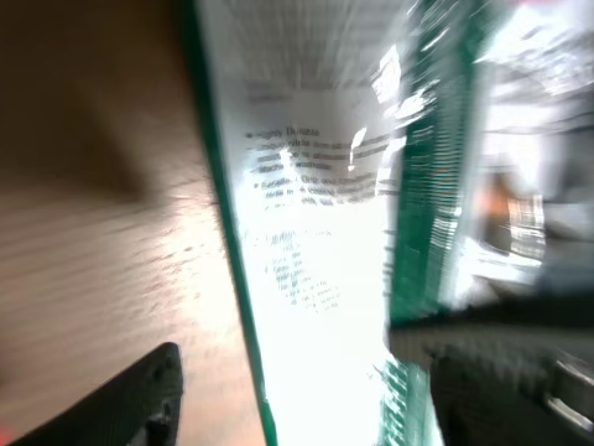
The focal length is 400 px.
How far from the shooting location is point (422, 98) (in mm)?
122

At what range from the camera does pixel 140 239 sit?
4.59 inches

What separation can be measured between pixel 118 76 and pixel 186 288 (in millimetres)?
64

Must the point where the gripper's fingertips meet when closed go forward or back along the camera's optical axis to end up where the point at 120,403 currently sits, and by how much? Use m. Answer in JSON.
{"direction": "back", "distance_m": 0.025}

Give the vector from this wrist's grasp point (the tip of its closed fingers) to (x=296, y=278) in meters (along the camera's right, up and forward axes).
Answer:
(-0.001, 0.015, 0.043)

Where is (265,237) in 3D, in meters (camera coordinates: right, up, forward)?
(-0.010, -0.004, 0.128)

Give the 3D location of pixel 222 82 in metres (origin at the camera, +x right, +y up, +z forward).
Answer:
(-0.019, 0.036, 0.104)

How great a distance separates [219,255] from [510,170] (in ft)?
0.351

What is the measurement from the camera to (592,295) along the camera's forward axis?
0.114 meters

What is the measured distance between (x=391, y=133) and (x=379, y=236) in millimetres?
36

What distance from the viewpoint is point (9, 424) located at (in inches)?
5.21

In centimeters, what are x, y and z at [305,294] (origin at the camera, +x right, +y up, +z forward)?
(0.3, -2.5, 14.2)

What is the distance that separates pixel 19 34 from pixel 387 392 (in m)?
0.182

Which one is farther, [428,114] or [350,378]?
[350,378]

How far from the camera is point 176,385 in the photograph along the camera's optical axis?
0.321ft

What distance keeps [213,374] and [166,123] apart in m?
0.092

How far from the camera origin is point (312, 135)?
0.384ft

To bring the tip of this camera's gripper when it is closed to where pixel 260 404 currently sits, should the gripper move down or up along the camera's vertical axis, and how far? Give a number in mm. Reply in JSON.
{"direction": "down", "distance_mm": 39}

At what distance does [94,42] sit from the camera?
9.2cm

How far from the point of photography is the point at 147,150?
0.106 meters

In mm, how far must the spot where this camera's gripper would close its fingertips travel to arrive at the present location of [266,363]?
61

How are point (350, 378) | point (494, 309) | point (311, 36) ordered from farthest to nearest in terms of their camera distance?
point (350, 378)
point (494, 309)
point (311, 36)

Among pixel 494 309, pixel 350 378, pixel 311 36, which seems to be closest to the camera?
pixel 311 36

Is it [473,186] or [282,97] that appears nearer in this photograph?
[282,97]

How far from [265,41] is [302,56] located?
1.1 centimetres

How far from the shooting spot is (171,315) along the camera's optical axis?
0.429 feet

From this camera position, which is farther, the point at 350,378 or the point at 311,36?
the point at 350,378
